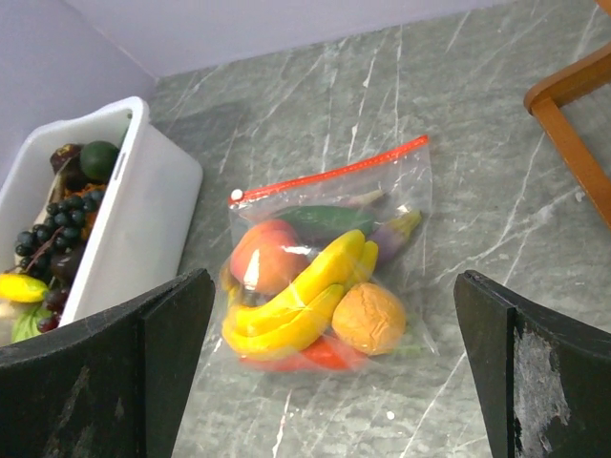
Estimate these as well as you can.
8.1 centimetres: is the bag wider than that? Yes
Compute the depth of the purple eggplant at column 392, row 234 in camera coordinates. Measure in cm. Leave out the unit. 43.2
